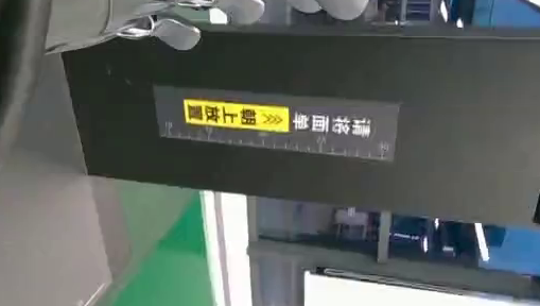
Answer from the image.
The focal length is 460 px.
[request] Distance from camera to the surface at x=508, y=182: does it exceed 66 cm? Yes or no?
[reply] No
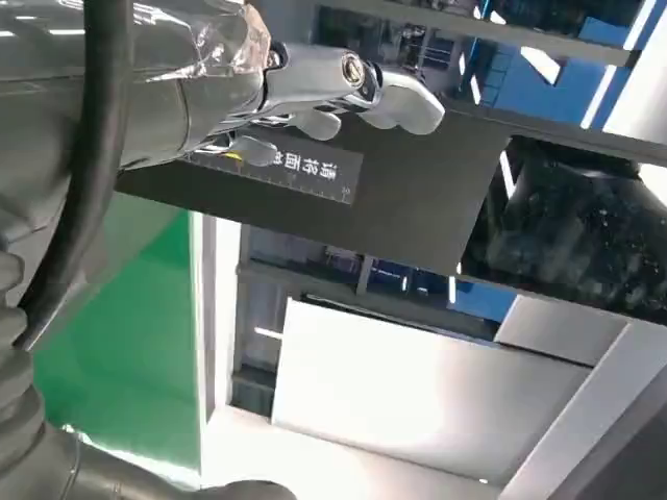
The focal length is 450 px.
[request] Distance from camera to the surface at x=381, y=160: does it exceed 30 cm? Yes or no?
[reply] Yes
